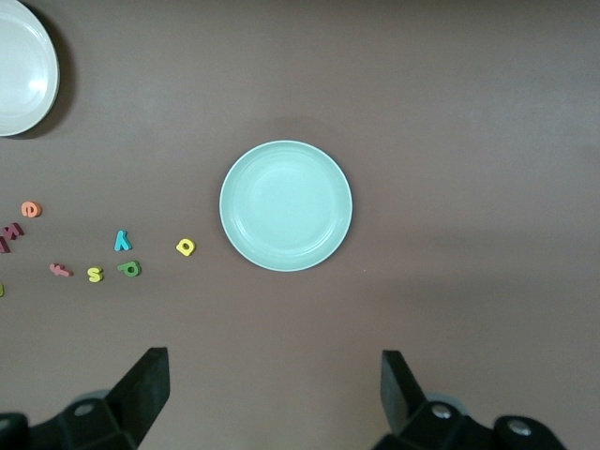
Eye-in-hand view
(1) Give an estimate of the distance between the surface at (305, 427) and the surface at (392, 385).
Solution: 59.5 centimetres
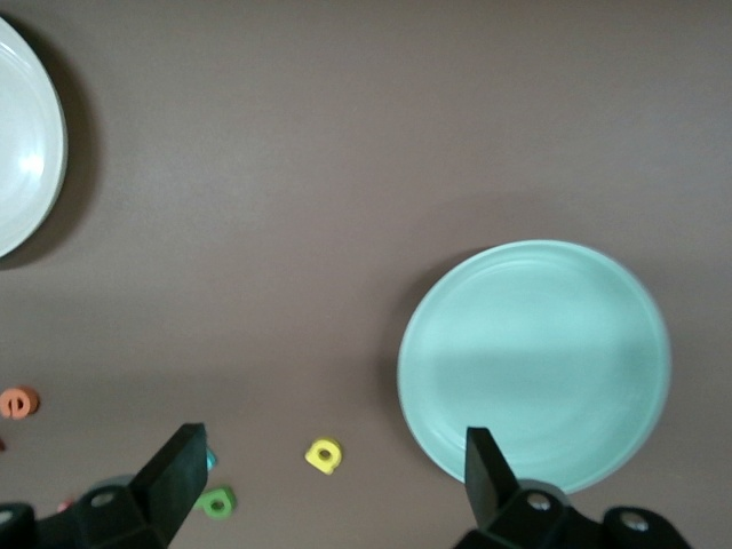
(2) Give an estimate of the distance between the surface at (636, 490) and the surface at (511, 296).
Solution: 19.6 centimetres
